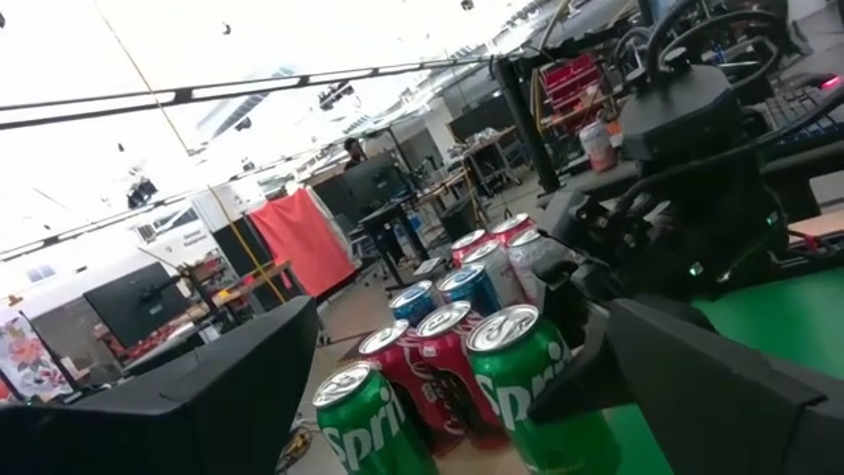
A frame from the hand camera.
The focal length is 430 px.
<question>Going sideways, which direction moves the gripper away from the Coke can at pixel (491, 246): right or left?
[1] right
[2] left</question>
<answer>2</answer>
<question>Which horizontal direction in the frame should the gripper slide to line up with the red cola can at pixel (388, 348)?
[1] left
[2] right</question>
<answer>1</answer>
<question>Destination is the green can at pixel (367, 429). Moving the Coke can at pixel (491, 246) there: closer to the camera or farther from the camera?
[1] closer
[2] farther</question>
<answer>1</answer>
<question>Choose right or left: where is the green can at pixel (367, 429) relative to the gripper jaws in the photo?
[1] left
[2] right</question>
<answer>1</answer>
<question>Which vertical direction in the frame gets the red cola can at pixel (388, 348) over to the green can at pixel (367, 429)?
[1] down
[2] up</question>
<answer>1</answer>
<question>If someone slid the green can at pixel (367, 429) over to the Coke can at pixel (491, 246), would it travel up or down in the frame?
[1] down
[2] up</question>
<answer>2</answer>
